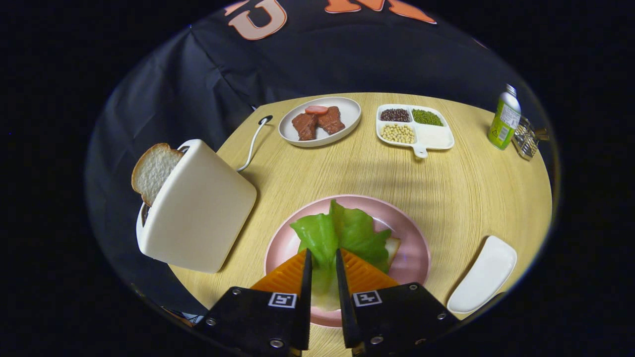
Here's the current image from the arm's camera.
**Question:** Please report the distance between the lens and the leafy greens.
**Answer:** About 153 mm.

**Question:** Locate a bread slice with one point.
**Answer:** (x=393, y=246)

**Question:** Could you estimate how far the white plate at (x=347, y=116) is from the camera?
**Answer:** I'd estimate 365 mm.

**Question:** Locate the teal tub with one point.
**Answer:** I can't spot any teal tub.

**Question:** The white toaster vs the surface at (x=294, y=267), which is nearer the lens?
**Answer:** The surface at (x=294, y=267) is nearer.

**Question:** i need the depth for the surface at (x=247, y=103)
**Answer:** Around 797 mm.

**Question:** need distance the surface at (x=226, y=220) to the surface at (x=414, y=202)
**Answer:** approx 293 mm

